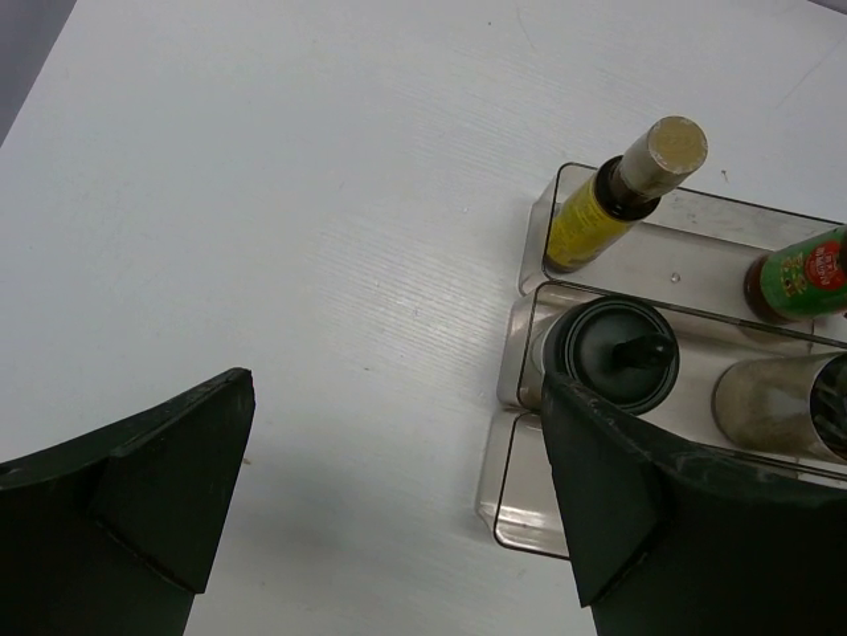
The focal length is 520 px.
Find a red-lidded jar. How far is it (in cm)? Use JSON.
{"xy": [796, 284], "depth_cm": 33.1}
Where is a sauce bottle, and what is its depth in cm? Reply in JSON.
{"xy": [625, 191], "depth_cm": 25.8}
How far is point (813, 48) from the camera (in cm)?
41.0
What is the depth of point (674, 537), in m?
0.072
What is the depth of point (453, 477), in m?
0.354
